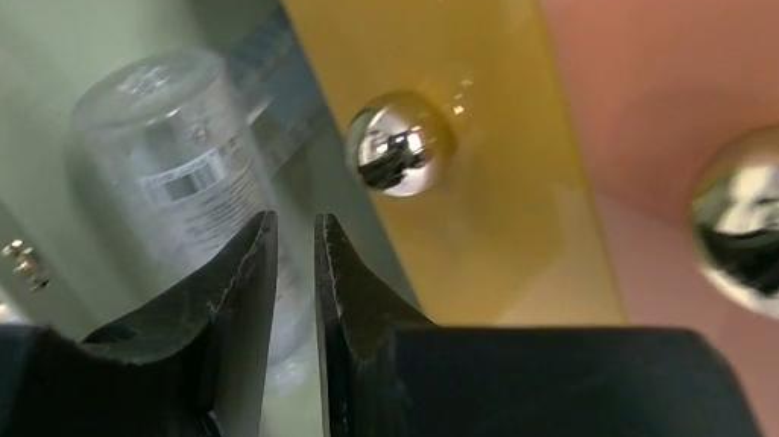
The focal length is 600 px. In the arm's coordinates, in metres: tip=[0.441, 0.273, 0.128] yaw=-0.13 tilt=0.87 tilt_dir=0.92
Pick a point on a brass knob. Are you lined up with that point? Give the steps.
Brass knob: pixel (400, 143)
Going straight down, the gripper lands at: (261, 210)
Error right in the picture ≈ 0.007 m
Error up in the picture ≈ 0.024 m
Picture right, in the arm's axes = (cos(yaw), sin(yaw)) = (cos(-0.13), sin(-0.13)) = (0.992, -0.130)
Picture up, in the arm's axes = (-sin(yaw), cos(yaw)) = (0.130, 0.992)
Move = error right × picture right + error up × picture up = 0.007 × (0.992, -0.130) + 0.024 × (0.130, 0.992) = (0.010, 0.023) m
Goal = tip + move = (0.441, 0.273) + (0.010, 0.023) = (0.451, 0.296) m
Distance to move = √(0.010² + 0.023²) = 0.025 m
Lined up (within 0.02 m)? 0.025 ≥ 0.02, so no
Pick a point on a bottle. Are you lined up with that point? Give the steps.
Bottle: pixel (163, 131)
Going straight down, the gripper lands at: (261, 210)
Error right in the picture ≈ -0.029 m
Error up in the picture ≈ 0.023 m
Picture right, in the arm's axes = (cos(yaw), sin(yaw)) = (cos(-0.13), sin(-0.13)) = (0.992, -0.130)
Picture up, in the arm's axes = (-sin(yaw), cos(yaw)) = (0.130, 0.992)
Move = error right × picture right + error up × picture up = -0.029 × (0.992, -0.130) + 0.023 × (0.130, 0.992) = (-0.026, 0.027) m
Goal = tip + move = (0.441, 0.273) + (-0.026, 0.027) = (0.415, 0.300) m
Distance to move = √((-0.026)² + 0.027²) = 0.037 m
Lined up (within 0.02 m)? 0.037 ≥ 0.02, so no
